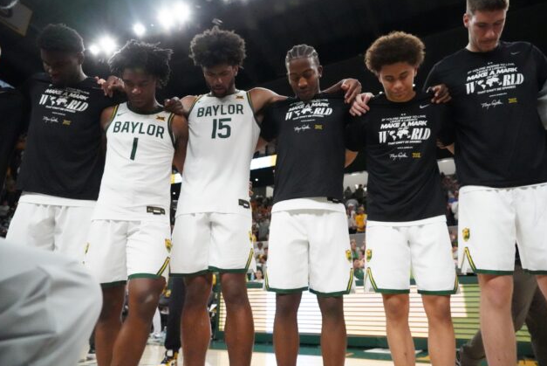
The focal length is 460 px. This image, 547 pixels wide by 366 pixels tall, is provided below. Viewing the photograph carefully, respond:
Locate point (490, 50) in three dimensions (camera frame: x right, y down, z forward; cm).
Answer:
(131, -80, 277)

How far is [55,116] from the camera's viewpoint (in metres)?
3.08

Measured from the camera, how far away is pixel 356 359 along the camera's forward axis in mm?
5444

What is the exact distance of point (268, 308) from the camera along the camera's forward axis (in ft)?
25.1

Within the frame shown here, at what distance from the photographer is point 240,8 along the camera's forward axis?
10108mm

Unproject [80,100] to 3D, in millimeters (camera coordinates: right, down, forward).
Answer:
(-1334, -568, 3167)

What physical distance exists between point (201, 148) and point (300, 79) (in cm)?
79

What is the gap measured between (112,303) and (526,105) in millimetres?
2685

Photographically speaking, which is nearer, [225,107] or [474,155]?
[474,155]

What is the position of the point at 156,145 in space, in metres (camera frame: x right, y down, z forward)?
(-0.76, -0.25, 2.99)

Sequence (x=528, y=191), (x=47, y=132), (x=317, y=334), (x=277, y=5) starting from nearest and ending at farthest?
(x=528, y=191)
(x=47, y=132)
(x=317, y=334)
(x=277, y=5)

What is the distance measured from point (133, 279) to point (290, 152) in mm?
1232

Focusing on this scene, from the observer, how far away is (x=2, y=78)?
12512 mm

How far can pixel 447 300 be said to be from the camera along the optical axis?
8.51 feet

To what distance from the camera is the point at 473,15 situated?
8.75 ft

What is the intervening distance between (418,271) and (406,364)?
1.75 ft

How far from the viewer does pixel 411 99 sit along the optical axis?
2.95 m

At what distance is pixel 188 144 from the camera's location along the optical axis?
3103 mm

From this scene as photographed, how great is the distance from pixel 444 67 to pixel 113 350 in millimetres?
2624

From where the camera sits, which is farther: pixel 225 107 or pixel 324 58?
pixel 324 58

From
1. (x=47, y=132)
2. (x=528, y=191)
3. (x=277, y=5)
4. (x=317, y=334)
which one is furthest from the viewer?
(x=277, y=5)

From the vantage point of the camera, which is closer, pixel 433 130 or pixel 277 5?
pixel 433 130

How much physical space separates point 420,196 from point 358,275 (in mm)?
4954
